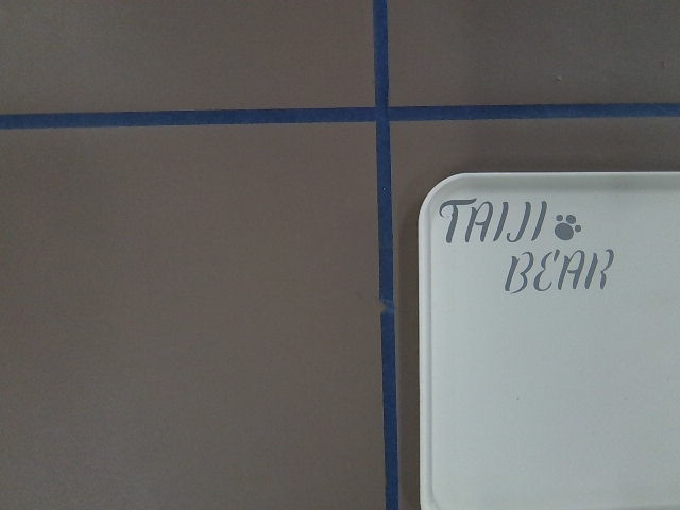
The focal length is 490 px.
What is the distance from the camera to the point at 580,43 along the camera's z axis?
0.351 m

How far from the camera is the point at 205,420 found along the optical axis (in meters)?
0.355

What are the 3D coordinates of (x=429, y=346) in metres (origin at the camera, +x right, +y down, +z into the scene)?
(0.064, 0.064, 0.356)

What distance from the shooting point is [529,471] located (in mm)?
365

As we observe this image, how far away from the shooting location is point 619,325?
0.363 m

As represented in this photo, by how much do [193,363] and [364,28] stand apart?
0.869ft

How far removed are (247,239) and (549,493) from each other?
11.48 inches

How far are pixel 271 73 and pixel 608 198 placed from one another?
0.840ft

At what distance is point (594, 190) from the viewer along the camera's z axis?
35.6cm

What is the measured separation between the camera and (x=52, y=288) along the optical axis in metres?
0.344

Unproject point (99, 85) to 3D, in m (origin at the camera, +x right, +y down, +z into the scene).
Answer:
(-0.165, -0.118, 0.336)

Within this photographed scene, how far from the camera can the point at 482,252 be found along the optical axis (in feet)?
1.164

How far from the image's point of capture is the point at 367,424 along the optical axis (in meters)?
0.361

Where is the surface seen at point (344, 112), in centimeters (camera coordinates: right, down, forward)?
(0.3, -10.2, 34.6)

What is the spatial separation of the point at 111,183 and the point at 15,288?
99mm

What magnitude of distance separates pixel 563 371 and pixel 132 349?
312mm

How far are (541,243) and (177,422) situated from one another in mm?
291

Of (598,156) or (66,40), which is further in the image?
(598,156)

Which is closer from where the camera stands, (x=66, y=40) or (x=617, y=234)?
(x=66, y=40)

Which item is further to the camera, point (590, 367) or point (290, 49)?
point (590, 367)

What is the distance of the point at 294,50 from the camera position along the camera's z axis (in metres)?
0.341
